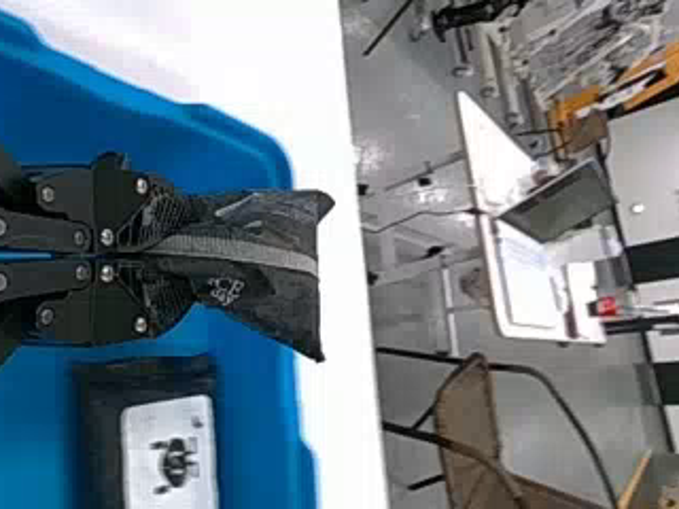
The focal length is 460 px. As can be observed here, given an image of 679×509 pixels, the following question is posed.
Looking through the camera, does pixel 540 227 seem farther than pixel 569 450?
No

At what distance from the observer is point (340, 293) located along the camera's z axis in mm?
461

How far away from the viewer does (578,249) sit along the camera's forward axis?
1325 millimetres

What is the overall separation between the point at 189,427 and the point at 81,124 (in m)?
0.176

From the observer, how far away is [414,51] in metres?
2.810

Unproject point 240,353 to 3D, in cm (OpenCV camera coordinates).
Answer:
(-6.5, 6.5, 30.3)

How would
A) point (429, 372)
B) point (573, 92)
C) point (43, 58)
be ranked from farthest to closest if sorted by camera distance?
point (573, 92) → point (429, 372) → point (43, 58)

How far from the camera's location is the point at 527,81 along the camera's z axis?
4.948m

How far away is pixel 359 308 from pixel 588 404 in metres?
4.837

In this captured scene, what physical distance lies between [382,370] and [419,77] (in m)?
1.835

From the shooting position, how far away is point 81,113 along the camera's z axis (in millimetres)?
237

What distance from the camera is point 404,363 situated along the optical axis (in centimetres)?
196.6

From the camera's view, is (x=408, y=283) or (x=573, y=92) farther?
(x=573, y=92)

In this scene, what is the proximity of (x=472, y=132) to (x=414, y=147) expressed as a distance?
147.2cm

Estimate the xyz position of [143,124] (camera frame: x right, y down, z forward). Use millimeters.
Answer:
(-109, -72, 255)

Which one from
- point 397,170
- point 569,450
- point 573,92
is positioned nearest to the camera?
point 397,170

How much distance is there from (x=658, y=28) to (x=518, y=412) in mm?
3514

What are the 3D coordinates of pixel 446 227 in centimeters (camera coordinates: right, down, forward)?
(61.6, -15.3, 265.0)

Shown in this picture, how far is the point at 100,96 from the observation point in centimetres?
22.9

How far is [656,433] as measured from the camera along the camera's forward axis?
6.786 metres

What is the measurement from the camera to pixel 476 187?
1.023m

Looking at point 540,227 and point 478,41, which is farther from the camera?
point 478,41

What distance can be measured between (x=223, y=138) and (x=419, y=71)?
9.151 ft
